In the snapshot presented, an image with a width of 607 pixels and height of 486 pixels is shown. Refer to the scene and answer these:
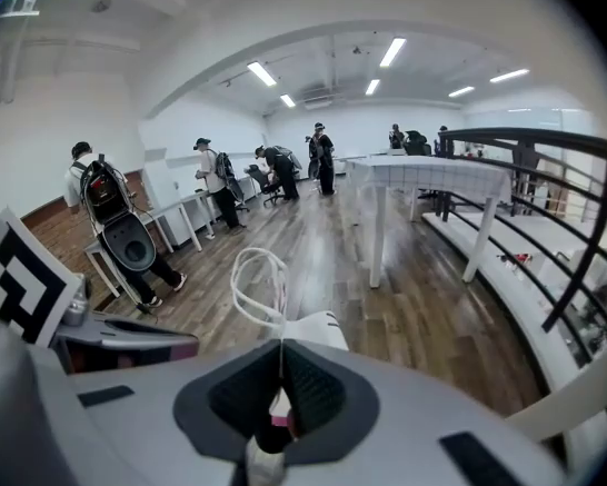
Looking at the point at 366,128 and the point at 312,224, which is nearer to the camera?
the point at 312,224

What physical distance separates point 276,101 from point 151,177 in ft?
18.213

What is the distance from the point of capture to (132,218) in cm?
97.3

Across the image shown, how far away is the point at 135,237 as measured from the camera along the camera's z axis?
0.968 metres

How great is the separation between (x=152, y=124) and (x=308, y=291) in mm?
3511

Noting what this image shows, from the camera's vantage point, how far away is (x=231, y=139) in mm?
4064

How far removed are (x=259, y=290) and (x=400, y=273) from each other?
106.5 cm

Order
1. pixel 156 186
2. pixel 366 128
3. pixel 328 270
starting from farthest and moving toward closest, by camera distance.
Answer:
pixel 366 128, pixel 156 186, pixel 328 270

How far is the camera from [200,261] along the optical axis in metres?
1.837

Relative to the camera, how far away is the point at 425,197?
98.44 inches

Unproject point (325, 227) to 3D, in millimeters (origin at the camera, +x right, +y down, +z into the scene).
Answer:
(272, -195, 2115)

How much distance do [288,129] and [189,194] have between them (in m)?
4.904

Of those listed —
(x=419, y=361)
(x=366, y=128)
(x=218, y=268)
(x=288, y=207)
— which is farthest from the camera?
(x=366, y=128)

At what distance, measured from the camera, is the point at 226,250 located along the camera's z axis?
199.2cm

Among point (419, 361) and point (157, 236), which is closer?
point (419, 361)

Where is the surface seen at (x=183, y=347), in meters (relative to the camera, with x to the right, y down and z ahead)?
(-0.104, 0.091, 0.109)

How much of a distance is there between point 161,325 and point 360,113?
7464mm

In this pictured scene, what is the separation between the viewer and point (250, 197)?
5.007 metres

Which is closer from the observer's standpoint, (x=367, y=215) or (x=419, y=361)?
(x=419, y=361)

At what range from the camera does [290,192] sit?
3.885 m

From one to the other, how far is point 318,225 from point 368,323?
60.52 inches

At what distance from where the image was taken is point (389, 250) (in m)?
1.442

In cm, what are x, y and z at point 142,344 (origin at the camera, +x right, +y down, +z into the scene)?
(-11.3, 7.1, 7.5)
